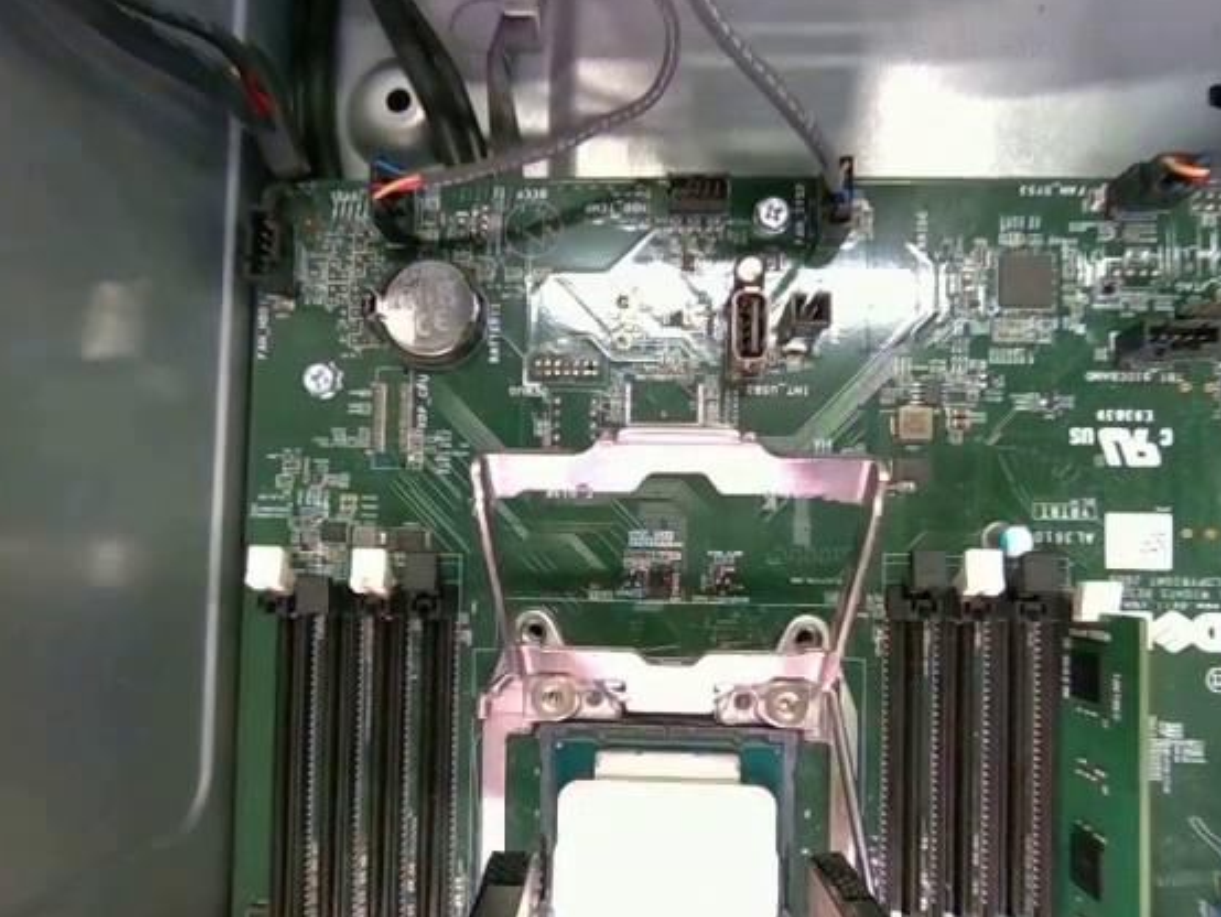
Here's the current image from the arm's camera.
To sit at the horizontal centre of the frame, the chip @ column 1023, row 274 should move left.
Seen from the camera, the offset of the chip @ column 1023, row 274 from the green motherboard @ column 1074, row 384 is 10 mm left, 23 mm up and 1 mm forward.
